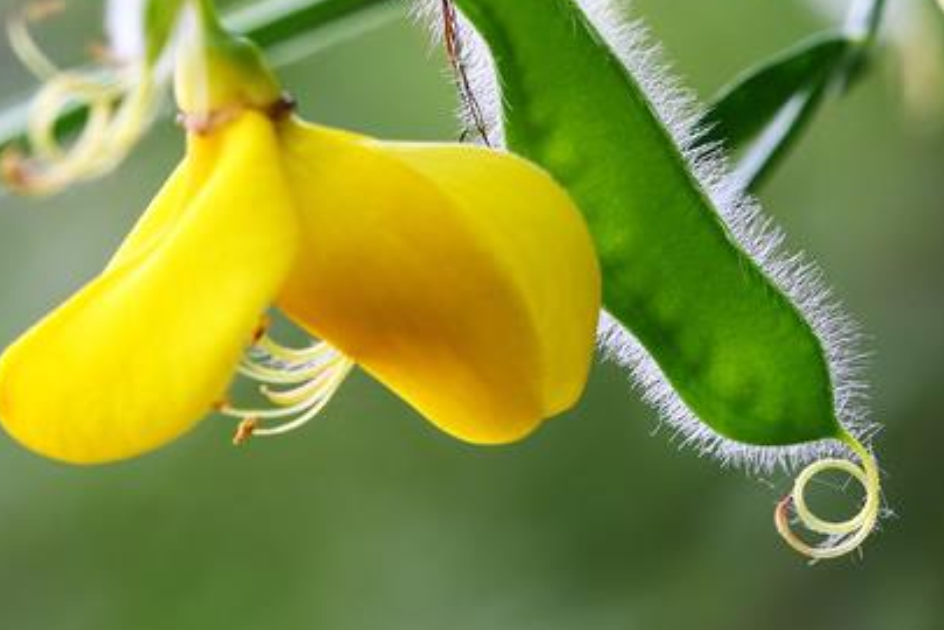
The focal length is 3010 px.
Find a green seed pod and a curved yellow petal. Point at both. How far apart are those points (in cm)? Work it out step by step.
Green seed pod: pixel (656, 211), depth: about 16.1 cm
Curved yellow petal: pixel (157, 309), depth: about 14.4 cm
Gap in the image plane: about 2.5 cm
Depth gap = 16.1 - 14.4 = 1.7 cm
Straight-line distance = sqrt(gap in the image plane^2 + depth gap^2) = sqrt(2.5^2 + 1.7^2) = 3.0 cm
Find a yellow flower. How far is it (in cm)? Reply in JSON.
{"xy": [339, 271], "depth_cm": 15.1}
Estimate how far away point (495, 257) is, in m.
0.15
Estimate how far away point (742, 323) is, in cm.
16.3
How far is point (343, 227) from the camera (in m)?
0.15
